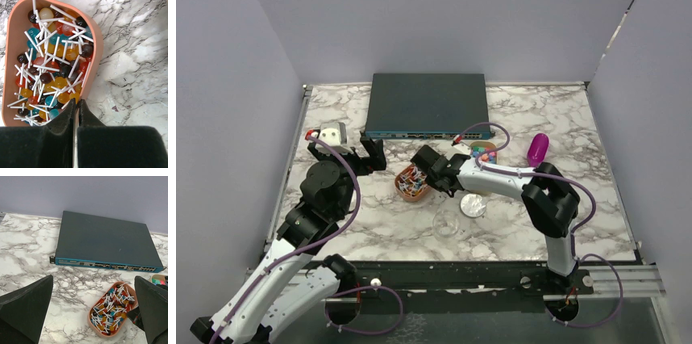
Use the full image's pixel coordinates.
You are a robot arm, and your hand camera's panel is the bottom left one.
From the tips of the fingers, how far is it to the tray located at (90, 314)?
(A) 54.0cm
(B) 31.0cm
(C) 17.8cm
(B)
